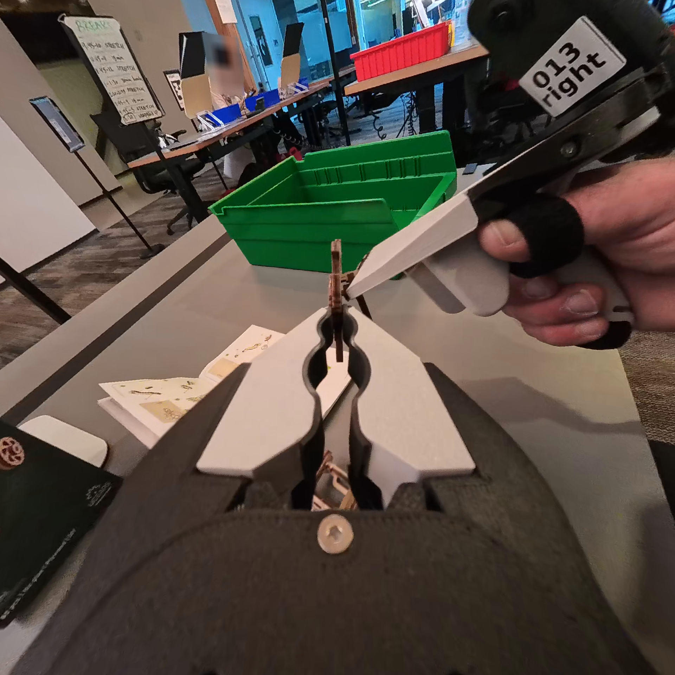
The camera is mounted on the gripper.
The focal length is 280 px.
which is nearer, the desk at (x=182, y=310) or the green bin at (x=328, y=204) The closer one is the green bin.
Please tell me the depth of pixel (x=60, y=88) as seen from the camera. That's 413.7 centimeters.
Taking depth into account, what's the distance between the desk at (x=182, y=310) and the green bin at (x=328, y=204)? Best guess: 27.8 centimeters.
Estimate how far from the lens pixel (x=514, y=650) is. Depth: 3.8 centimeters.
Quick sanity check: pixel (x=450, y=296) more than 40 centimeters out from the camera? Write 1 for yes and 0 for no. 0
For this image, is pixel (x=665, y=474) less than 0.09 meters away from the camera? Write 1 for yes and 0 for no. 0
